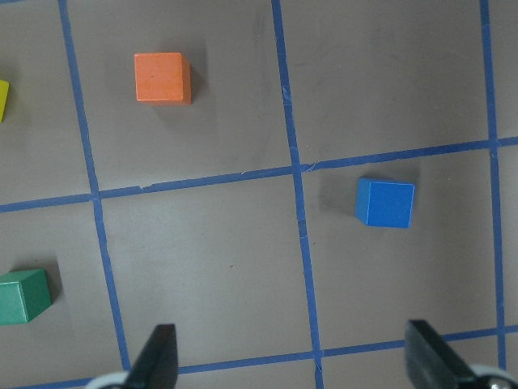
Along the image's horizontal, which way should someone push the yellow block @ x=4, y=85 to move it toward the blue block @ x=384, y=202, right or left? right
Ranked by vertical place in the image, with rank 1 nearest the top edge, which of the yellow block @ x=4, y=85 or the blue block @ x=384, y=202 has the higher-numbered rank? the blue block
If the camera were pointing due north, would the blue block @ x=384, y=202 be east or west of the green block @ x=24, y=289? east
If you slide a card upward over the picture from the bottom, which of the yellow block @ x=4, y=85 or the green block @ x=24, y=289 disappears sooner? the green block
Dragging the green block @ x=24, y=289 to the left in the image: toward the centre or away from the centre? away from the centre
